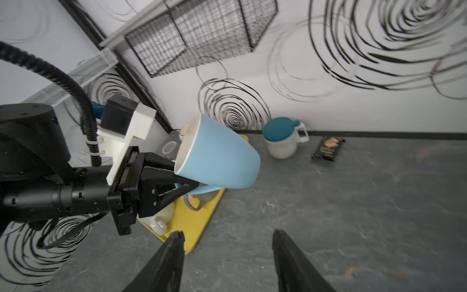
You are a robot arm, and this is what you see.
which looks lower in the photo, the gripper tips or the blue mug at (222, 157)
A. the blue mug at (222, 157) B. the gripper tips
B. the gripper tips
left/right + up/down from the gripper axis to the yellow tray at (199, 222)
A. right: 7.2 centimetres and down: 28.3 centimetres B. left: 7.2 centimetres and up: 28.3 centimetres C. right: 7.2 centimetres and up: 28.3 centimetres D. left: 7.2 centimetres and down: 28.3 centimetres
D. left: 7.2 centimetres and down: 28.3 centimetres
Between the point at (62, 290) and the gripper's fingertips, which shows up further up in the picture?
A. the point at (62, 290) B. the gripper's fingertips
B. the gripper's fingertips
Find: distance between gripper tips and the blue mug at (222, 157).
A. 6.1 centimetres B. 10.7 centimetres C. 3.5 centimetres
B. 10.7 centimetres
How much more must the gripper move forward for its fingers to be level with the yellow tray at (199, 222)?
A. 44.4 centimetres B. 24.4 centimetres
B. 24.4 centimetres
